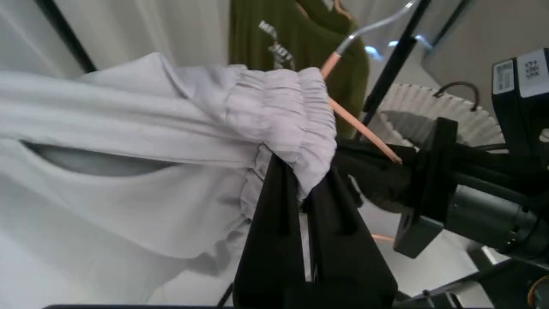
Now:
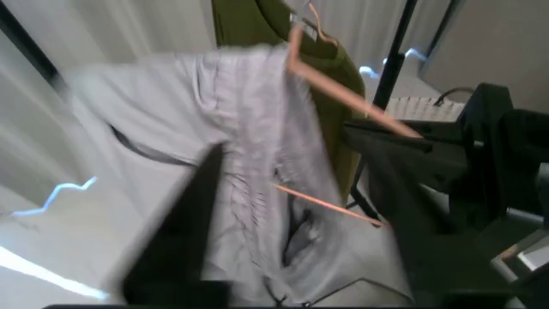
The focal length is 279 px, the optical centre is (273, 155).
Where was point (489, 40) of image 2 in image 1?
[498, 38]
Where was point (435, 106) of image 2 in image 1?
[434, 96]
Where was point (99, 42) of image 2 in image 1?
out of view
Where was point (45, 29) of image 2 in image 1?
out of view
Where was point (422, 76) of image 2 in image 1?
[425, 65]
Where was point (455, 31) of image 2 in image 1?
[467, 23]
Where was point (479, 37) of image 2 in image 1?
[490, 33]
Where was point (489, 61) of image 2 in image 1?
[493, 59]
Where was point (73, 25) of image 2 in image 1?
out of view
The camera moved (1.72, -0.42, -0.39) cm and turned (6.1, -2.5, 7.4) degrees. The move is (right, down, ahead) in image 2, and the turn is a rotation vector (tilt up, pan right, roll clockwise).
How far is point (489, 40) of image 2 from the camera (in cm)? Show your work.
Match in image 1: (498, 38)
Lens distortion: small
Corrected for the turn = (498, 38) rotated by (-6.1, 2.5, -7.4) degrees = (493, 40)
Shift in x = 493 − 489 = 4 px, too small to triangulate
Depth ≈ 139.7 cm
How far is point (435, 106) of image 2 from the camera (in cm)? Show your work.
Match in image 1: (434, 96)
Lens distortion: small
Corrected for the turn = (434, 96) rotated by (-6.1, 2.5, -7.4) degrees = (440, 104)
Shift in x = 440 − 435 = 5 px, too small to triangulate
Depth ≈ 103.4 cm
